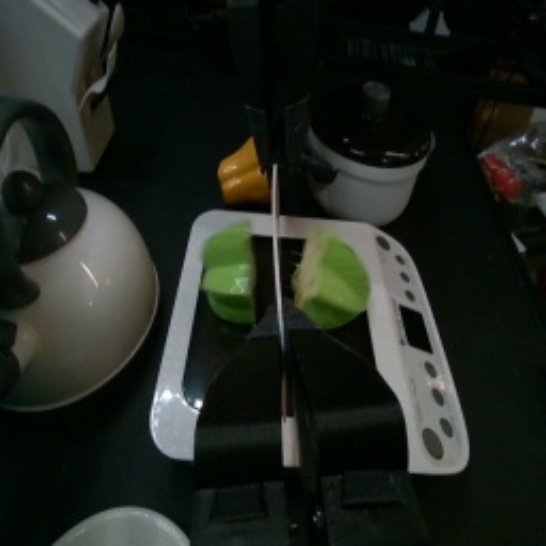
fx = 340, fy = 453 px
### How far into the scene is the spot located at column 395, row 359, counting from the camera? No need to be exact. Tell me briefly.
About 21cm from the camera.

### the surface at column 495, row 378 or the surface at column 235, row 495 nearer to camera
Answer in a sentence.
The surface at column 235, row 495 is nearer the lens.

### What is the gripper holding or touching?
It seems to be holding a thin upright blade, like a knife.

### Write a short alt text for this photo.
A robot gripper's view of a dark countertop with a cut green item, a kettle and a lidded pot.

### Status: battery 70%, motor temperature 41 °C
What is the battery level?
70%

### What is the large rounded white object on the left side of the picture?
A kettle

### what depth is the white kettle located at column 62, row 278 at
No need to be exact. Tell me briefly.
20cm from the camera.

